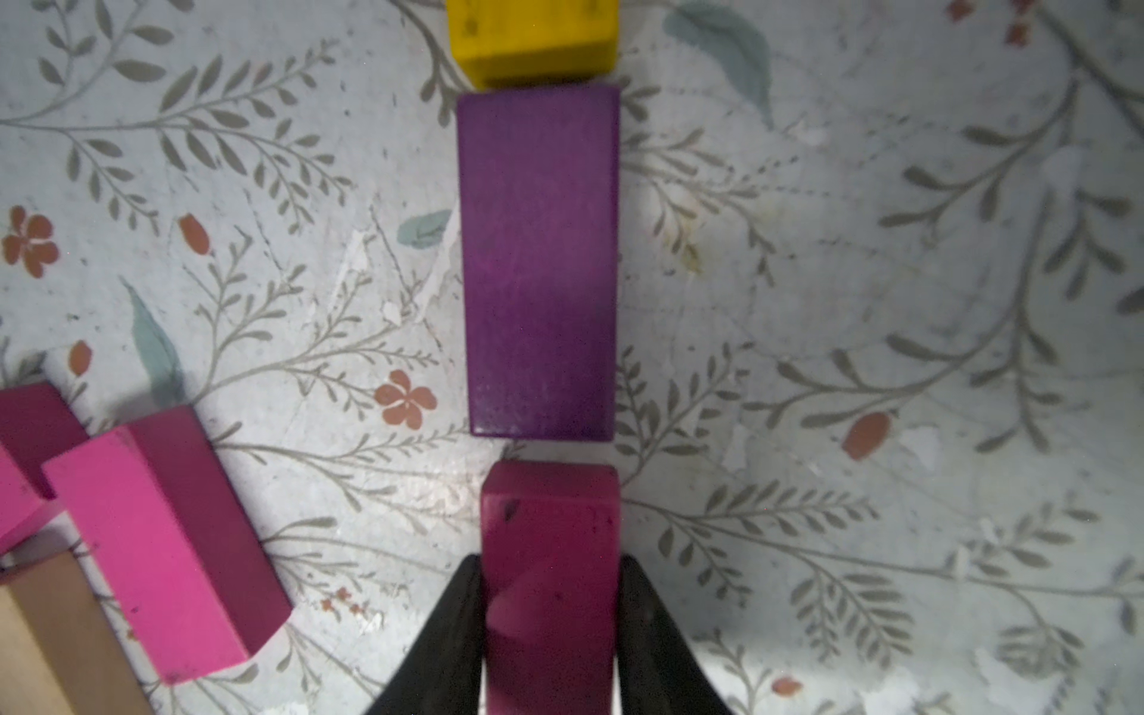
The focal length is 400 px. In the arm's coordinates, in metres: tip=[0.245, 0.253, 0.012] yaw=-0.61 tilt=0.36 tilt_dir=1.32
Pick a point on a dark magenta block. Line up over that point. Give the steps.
Dark magenta block: pixel (550, 527)
Spot straight below the gripper: (556, 579)
Error right in the picture ≈ 0.000 m
Error up in the picture ≈ 0.019 m
Picture right, in the arm's axes = (cos(yaw), sin(yaw)) = (cos(-0.61), sin(-0.61)) = (0.820, -0.573)
Picture up, in the arm's axes = (-sin(yaw), cos(yaw)) = (0.573, 0.820)
Move = error right * picture right + error up * picture up = 0.000 * (0.820, -0.573) + 0.019 * (0.573, 0.820) = (0.011, 0.016) m
Target = tip + move = (0.245, 0.253) + (0.011, 0.016) = (0.256, 0.269) m
Length of the move = sqrt(0.011^2 + 0.016^2) = 0.019 m
Lined up before the move (within 0.02 m)? 0.019 < 0.02, so yes
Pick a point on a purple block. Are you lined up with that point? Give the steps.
Purple block: pixel (537, 261)
Spot straight below the gripper: (556, 579)
Error right in the picture ≈ -0.002 m
Error up in the picture ≈ 0.068 m
Picture right, in the arm's axes = (cos(yaw), sin(yaw)) = (cos(-0.61), sin(-0.61)) = (0.820, -0.573)
Picture up, in the arm's axes = (-sin(yaw), cos(yaw)) = (0.573, 0.820)
Move = error right * picture right + error up * picture up = -0.002 * (0.820, -0.573) + 0.068 * (0.573, 0.820) = (0.037, 0.057) m
Target = tip + move = (0.245, 0.253) + (0.037, 0.057) = (0.282, 0.310) m
Length of the move = sqrt(0.037^2 + 0.057^2) = 0.068 m
Lined up (within 0.02 m)? 0.068 >= 0.02, so no
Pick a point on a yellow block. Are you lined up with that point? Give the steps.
Yellow block: pixel (535, 37)
Spot straight below the gripper: (556, 579)
Error right in the picture ≈ -0.002 m
Error up in the picture ≈ 0.101 m
Picture right, in the arm's axes = (cos(yaw), sin(yaw)) = (cos(-0.61), sin(-0.61)) = (0.820, -0.573)
Picture up, in the arm's axes = (-sin(yaw), cos(yaw)) = (0.573, 0.820)
Move = error right * picture right + error up * picture up = -0.002 * (0.820, -0.573) + 0.101 * (0.573, 0.820) = (0.056, 0.084) m
Target = tip + move = (0.245, 0.253) + (0.056, 0.084) = (0.301, 0.337) m
Length of the move = sqrt(0.056^2 + 0.084^2) = 0.101 m
Lined up (within 0.02 m)? 0.101 >= 0.02, so no
